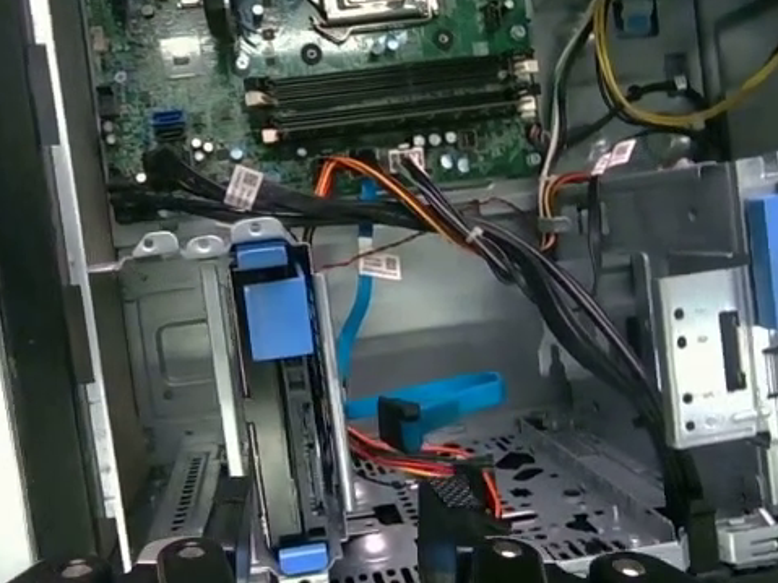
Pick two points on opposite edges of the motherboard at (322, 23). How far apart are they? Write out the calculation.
Real size ≈ 24.6 cm
Edge pixels: (88, 23), (528, 23)
Size in the image = 528 − 88 = 440 px
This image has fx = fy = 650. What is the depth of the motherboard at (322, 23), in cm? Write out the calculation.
Depth = focal length × real size ÷ size in the image = 650 × 24.6 ÷ 440 = 36.3 cm
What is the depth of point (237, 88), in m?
0.356
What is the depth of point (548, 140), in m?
0.366
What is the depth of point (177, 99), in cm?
35.3
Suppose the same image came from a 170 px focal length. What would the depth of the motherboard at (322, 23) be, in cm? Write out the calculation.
Depth = focal length × real size ÷ size in the image = 170 × 24.6 ÷ 440 = 9.5 cm
